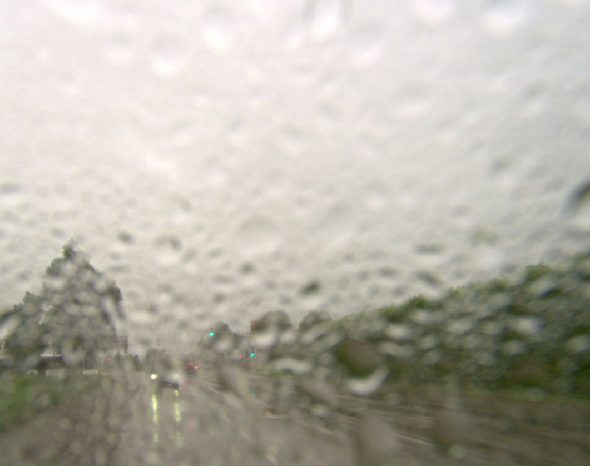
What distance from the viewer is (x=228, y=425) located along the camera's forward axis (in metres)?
11.8

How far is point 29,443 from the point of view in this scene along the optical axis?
26.9 feet

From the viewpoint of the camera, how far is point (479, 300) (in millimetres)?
19443

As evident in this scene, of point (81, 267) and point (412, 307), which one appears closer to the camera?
point (81, 267)

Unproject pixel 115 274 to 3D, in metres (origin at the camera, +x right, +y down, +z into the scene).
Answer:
(-8.96, 1.87, 24.27)

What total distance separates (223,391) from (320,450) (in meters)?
17.3

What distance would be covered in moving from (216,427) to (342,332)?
828 inches

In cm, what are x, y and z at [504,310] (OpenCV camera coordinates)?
(633, 259, 1760)

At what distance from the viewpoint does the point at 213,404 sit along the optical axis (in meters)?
17.5

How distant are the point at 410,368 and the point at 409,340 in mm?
1232

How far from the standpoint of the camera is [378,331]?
2626 centimetres

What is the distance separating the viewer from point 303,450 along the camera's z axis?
854cm

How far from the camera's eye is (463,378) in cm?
1996

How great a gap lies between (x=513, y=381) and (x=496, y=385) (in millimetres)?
814

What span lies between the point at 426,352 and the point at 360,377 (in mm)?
7650

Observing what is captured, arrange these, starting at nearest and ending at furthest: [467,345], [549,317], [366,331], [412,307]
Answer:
[549,317]
[467,345]
[412,307]
[366,331]

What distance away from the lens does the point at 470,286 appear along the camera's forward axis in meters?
21.3

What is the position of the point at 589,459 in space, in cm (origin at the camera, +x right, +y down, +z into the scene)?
(738, 584, 1385)

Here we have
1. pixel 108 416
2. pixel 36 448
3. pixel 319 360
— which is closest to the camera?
pixel 36 448

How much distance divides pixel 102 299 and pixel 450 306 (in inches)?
569

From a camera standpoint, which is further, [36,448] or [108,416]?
[108,416]

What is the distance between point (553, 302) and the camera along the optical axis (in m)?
15.7
